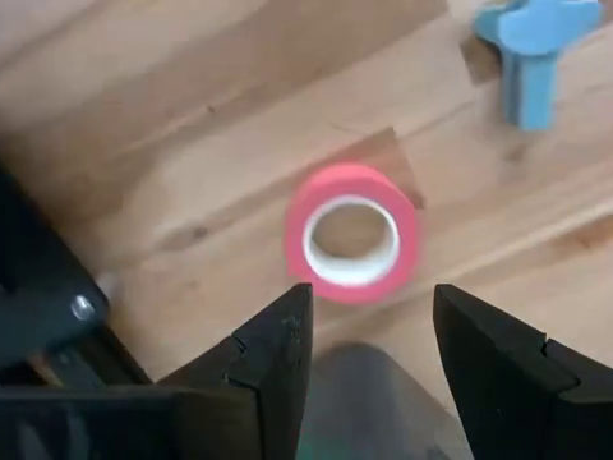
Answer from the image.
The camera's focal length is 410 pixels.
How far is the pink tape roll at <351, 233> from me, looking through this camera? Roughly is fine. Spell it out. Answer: Eight inches.
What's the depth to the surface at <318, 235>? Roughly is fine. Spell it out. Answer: Eight inches.
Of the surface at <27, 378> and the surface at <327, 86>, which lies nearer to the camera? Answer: The surface at <327, 86>.
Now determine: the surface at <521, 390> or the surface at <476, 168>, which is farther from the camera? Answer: The surface at <476, 168>.
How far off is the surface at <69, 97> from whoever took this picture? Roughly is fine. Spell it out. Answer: Seven inches.
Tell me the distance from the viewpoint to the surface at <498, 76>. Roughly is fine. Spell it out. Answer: Seven inches.
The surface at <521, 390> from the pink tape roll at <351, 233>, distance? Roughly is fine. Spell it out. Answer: Six inches.
